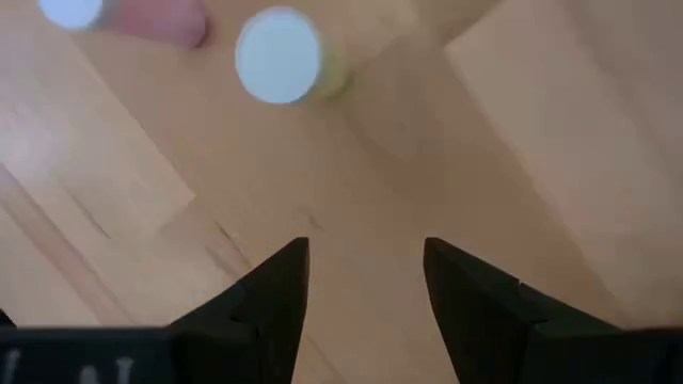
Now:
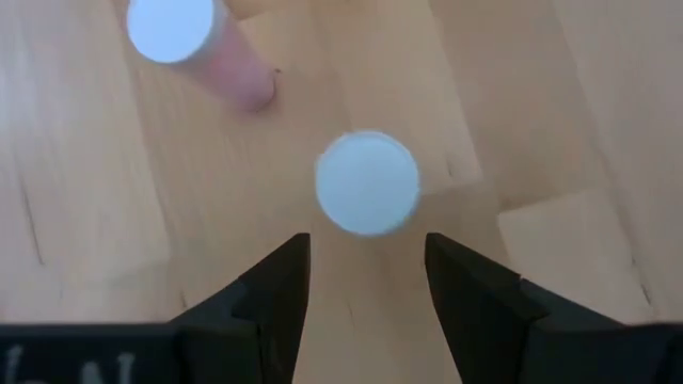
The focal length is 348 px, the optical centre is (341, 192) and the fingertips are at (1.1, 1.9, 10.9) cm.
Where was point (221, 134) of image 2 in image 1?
[183, 79]
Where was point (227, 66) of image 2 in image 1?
[147, 9]
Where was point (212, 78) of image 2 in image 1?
[139, 25]
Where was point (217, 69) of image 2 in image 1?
[137, 16]
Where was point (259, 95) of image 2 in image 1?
[196, 28]
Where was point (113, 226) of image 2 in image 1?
[141, 190]
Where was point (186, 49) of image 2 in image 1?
[96, 8]
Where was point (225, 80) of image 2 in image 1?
[151, 25]
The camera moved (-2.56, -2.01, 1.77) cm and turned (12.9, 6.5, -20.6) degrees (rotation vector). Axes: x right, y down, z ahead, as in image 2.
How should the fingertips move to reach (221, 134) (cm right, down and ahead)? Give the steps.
Match in image 1: (183, 79)
Lens distortion: small
With the camera's turn undone = (183, 79) rotated by (-12.9, -6.5, 20.6) degrees = (182, 102)
Shift in x = 182 - 221 = -39 px
Pixels from centre = 182 - 341 = -159 px
Depth = (focal length × move right - pixels from centre × move ahead) / shift = (348 × (-2.56) - (-159) × 1.77) / (-39) = (-890.88 - (-281.43)) / (-39) = -609.45 / (-39) = 15.6 cm
Right of the camera = (x - centre x) × depth / focal length = (221 - 341) × 15.6 / 348 = -5.4 cm
Down from the camera = (y - centre y) × depth / focal length = (134 - 192) × 15.6 / 348 = -2.6 cm
From the fingertips = (right, down, depth) - fingertips = (-5.4, -2.6, 15.6) - (1.1, 1.9, 10.9) = (-6.5, -4.5, 4.7) cm
Would the fingertips close on that exact spot? no
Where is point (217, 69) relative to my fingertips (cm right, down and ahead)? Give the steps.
Match in image 1: (137, 16)
Lens distortion: small
With the camera's turn undone = (137, 16) rotated by (-12.9, -6.5, 20.6) degrees = (167, 34)
Shift in x = 167 - 217 = -50 px
Pixels from centre = 167 - 341 = -174 px
Depth = (focal length × move right - pixels from centre × move ahead) / shift = (348 × (-2.56) - (-174) × 1.77) / (-50) = (-890.88 - (-307.98)) / (-50) = -582.9 / (-50) = 11.7 cm
Right of the camera = (x - centre x) × depth / focal length = (217 - 341) × 11.7 / 348 = -4.2 cm
Down from the camera = (y - centre y) × depth / focal length = (69 - 192) × 11.7 / 348 = -4.1 cm
From the fingertips = (right, down, depth) - fingertips = (-4.2, -4.1, 11.7) - (1.1, 1.9, 10.9) = (-5.3, -6.0, 0.8) cm
Would the fingertips close on that exact spot? no
